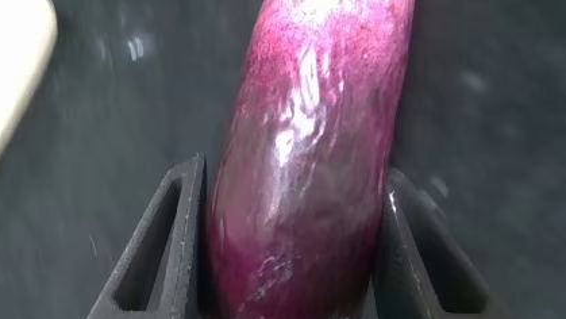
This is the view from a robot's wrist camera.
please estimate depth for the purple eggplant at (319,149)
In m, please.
roughly 0.11 meters
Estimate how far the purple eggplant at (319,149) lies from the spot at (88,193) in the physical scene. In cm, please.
roughly 8 centimeters
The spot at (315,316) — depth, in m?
roughly 0.11 meters
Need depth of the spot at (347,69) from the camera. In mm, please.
roughly 113 millimeters
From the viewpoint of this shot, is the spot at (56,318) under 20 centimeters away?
yes
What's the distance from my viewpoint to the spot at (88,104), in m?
roughly 0.13 meters
